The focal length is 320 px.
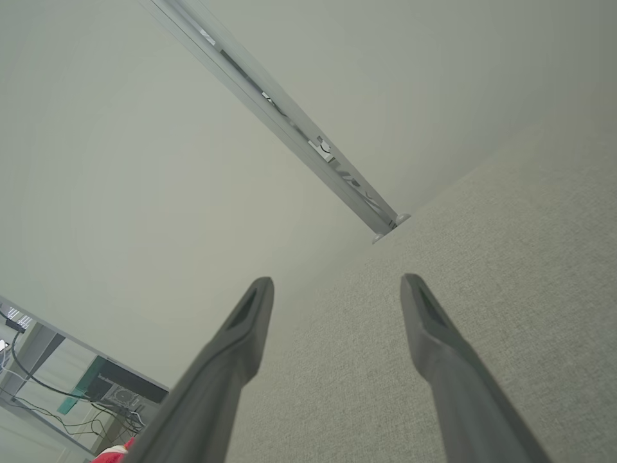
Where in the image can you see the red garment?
(113, 455)

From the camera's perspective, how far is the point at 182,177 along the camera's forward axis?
2.437ft

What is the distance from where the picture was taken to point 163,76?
653 millimetres

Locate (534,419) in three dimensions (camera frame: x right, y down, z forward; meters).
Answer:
(0.125, 0.104, 0.155)

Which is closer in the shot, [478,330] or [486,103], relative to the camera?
[478,330]

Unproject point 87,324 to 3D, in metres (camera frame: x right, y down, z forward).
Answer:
(-0.684, 0.289, 0.997)

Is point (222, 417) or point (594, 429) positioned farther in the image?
point (594, 429)

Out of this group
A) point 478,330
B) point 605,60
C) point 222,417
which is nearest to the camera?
point 222,417

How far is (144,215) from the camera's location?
797mm

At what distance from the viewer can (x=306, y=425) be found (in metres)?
0.28

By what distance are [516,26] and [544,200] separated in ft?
1.47

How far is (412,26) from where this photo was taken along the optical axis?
0.56m

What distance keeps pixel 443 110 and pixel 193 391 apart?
67.4 centimetres

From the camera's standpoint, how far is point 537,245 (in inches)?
9.17

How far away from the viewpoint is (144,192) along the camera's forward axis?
0.77 m

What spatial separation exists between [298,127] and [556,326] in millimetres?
588

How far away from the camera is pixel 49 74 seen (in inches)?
26.48

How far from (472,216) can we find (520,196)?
0.158 ft
